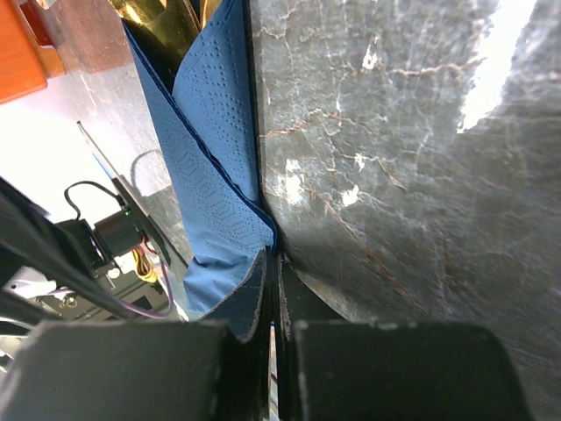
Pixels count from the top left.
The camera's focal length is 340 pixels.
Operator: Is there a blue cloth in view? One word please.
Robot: Yes
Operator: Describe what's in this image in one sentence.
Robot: A dark gripper is touching a folded blue cloth with shiny gold items at its top, lying on a grey cracked-look surface, with an orange object and some cables off to the left.
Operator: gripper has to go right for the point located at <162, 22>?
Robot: No.
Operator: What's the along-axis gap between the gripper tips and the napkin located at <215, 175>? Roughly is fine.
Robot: 2 cm.
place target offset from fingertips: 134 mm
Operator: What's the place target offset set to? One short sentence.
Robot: The place target offset is 134 mm.
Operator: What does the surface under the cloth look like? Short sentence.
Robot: It's a glossy grey surface with a cracked, stone-like pattern.
